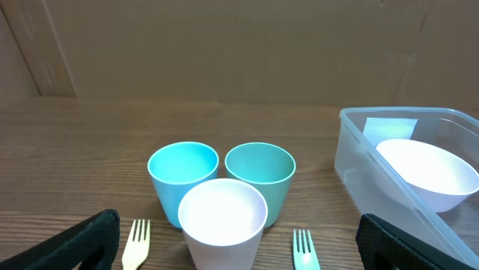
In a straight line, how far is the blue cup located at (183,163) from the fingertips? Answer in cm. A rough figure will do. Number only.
22
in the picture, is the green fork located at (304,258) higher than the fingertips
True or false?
false
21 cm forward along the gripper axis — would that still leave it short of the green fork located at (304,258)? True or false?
false
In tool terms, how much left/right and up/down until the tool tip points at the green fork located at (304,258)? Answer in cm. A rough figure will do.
right: 7, down: 16
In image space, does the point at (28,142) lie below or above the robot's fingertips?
above
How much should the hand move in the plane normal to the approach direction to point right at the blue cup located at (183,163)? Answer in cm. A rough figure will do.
left: 7, down: 9
